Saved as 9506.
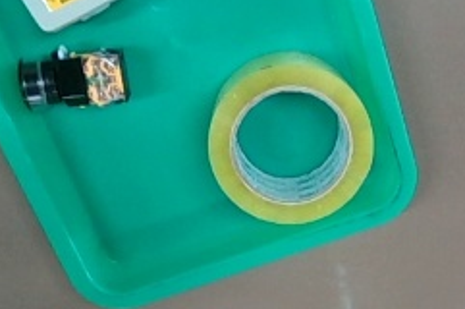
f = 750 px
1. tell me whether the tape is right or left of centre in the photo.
Right
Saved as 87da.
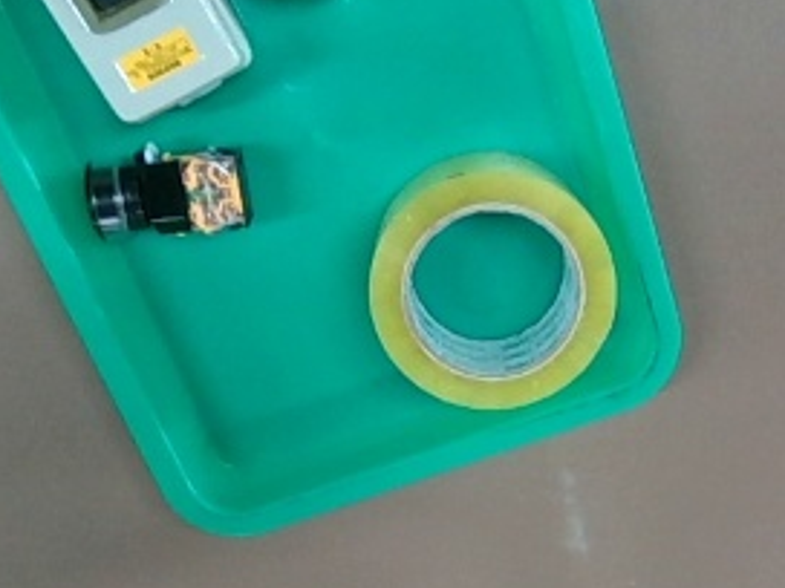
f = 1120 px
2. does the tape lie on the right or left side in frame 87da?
Right
